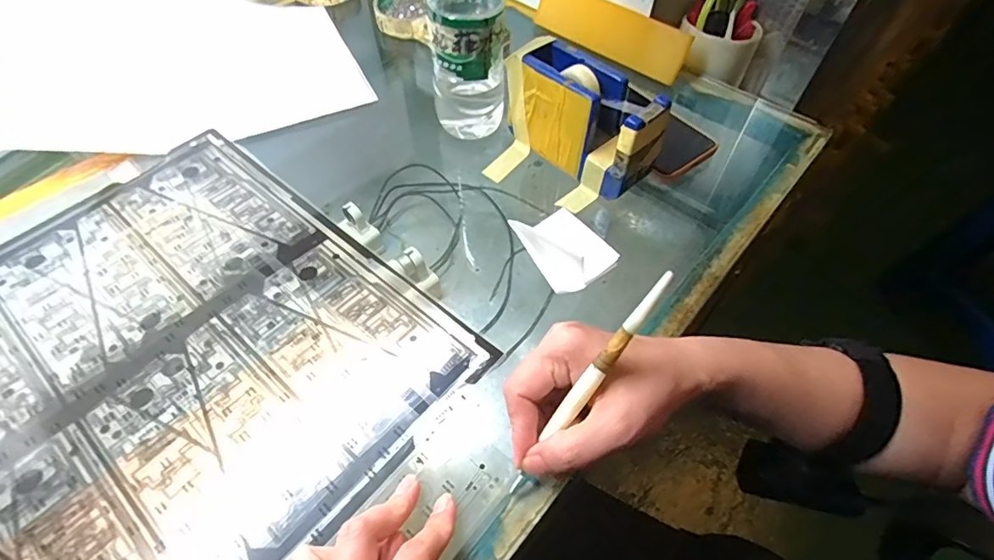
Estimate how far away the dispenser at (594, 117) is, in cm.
40.9
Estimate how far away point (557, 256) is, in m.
0.35
